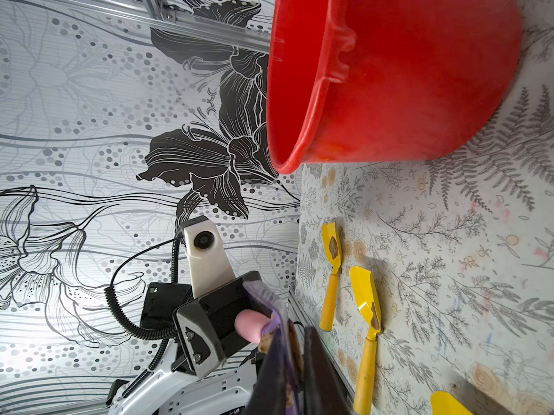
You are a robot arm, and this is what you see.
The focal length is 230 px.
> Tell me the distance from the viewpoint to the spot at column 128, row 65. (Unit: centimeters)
66.1
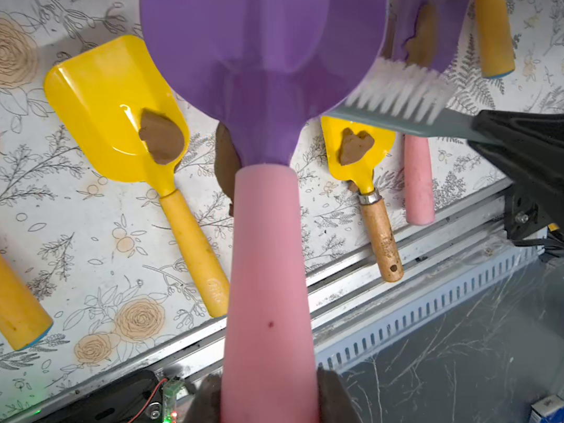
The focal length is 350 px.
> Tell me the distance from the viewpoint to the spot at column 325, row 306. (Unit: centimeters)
37.2
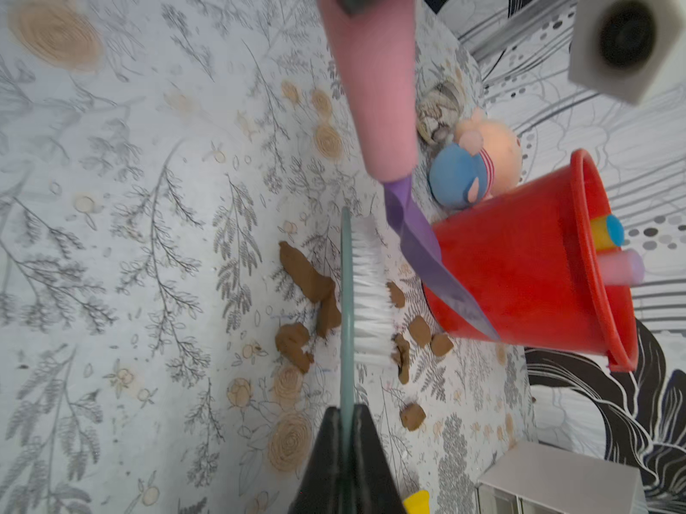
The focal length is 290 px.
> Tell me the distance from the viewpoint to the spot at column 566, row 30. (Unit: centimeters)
58.8
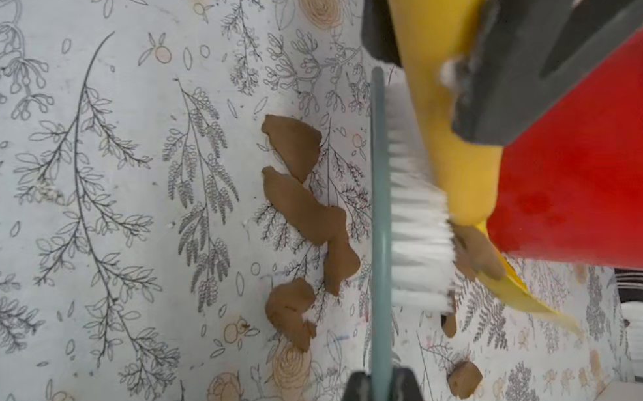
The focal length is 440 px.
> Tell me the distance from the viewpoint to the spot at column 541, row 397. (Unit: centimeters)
42.9
